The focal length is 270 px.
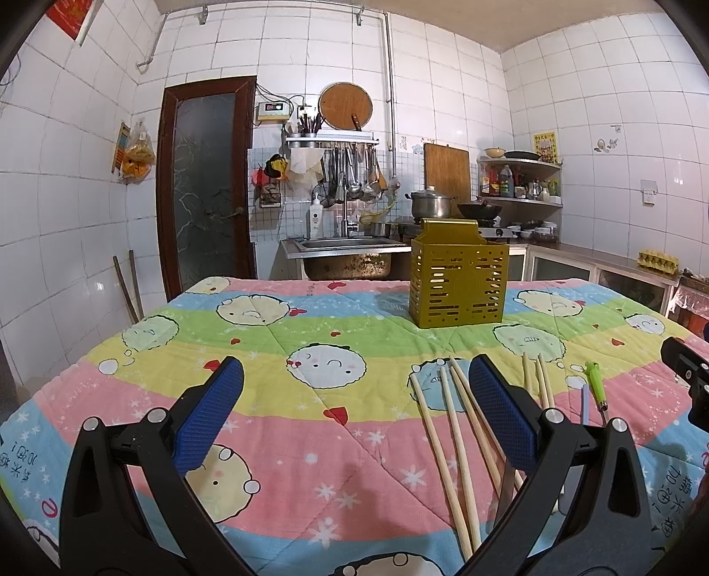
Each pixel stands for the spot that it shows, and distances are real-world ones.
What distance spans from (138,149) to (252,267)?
1.075m

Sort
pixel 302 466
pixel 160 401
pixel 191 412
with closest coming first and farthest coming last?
pixel 191 412 → pixel 302 466 → pixel 160 401

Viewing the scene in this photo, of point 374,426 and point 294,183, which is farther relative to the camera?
point 294,183

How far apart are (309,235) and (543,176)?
6.392 feet

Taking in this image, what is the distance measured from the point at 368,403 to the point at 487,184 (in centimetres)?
222.4

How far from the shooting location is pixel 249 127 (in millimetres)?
1423

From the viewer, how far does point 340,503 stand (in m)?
0.137

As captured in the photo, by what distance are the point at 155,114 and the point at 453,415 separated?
208.4 centimetres

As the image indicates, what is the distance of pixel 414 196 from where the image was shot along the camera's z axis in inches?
60.59

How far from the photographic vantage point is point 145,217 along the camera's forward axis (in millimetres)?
1339

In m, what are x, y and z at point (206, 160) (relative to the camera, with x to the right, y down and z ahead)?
(-0.924, -0.758, 1.410)

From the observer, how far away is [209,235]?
5.036ft

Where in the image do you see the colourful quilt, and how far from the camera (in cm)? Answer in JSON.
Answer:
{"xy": [310, 399], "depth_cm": 24.8}

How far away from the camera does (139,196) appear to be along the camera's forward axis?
128.9cm

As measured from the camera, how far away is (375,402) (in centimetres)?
24.3

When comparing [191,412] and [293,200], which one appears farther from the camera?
[293,200]

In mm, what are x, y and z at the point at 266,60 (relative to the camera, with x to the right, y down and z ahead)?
(-587, -1480, 1317)

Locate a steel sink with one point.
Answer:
[349,245]

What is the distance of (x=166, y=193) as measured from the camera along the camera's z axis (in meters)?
1.367

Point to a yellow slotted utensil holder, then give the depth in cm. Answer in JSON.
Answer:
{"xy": [459, 277], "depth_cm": 39.3}
